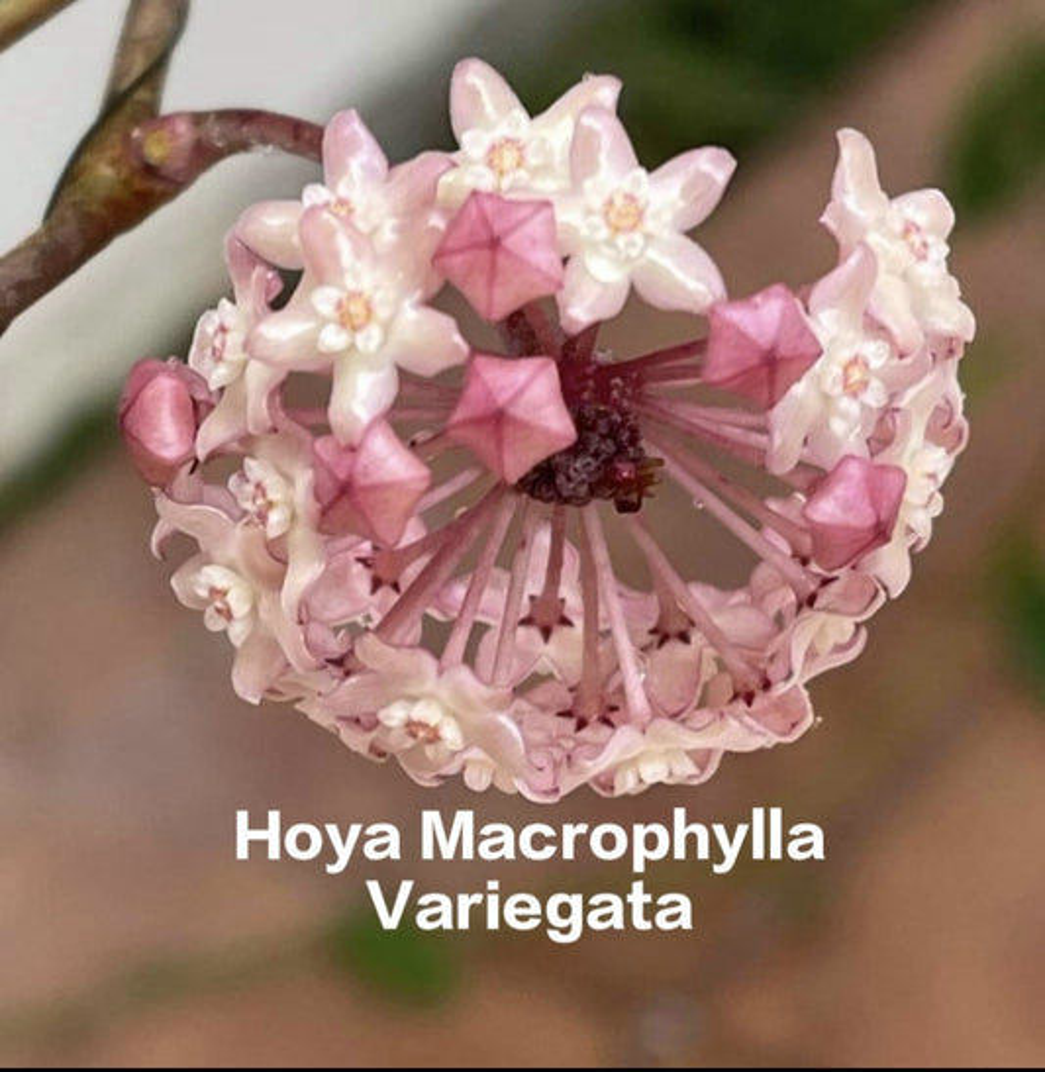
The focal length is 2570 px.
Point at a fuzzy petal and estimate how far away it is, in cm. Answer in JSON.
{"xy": [677, 275], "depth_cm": 18.7}
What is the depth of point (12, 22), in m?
0.215
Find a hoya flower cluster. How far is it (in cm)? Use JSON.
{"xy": [551, 453], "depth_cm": 18.9}
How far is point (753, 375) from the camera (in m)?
0.187
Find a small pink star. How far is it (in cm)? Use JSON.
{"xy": [500, 253], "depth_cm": 18.0}
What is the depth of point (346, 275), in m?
0.186
